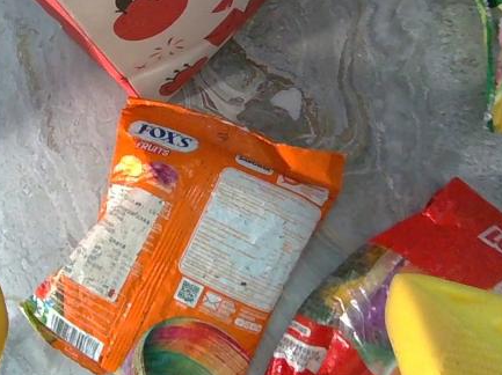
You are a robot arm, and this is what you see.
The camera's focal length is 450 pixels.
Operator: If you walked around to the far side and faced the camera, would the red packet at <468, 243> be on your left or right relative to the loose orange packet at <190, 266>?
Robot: left
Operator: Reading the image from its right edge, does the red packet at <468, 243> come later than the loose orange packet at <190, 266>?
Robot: no
